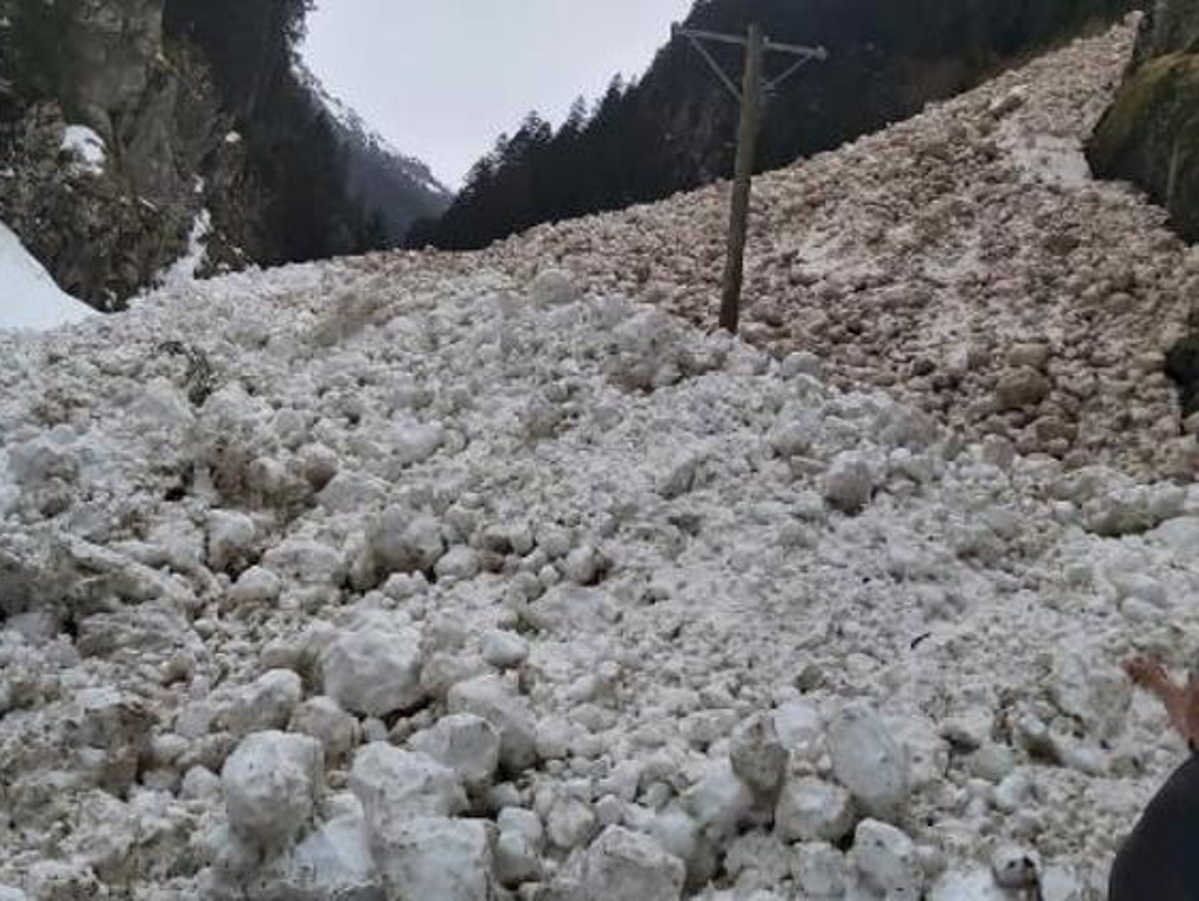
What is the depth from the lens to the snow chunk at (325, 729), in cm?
521.1
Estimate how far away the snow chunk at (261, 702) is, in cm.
540.2
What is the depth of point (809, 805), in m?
4.594
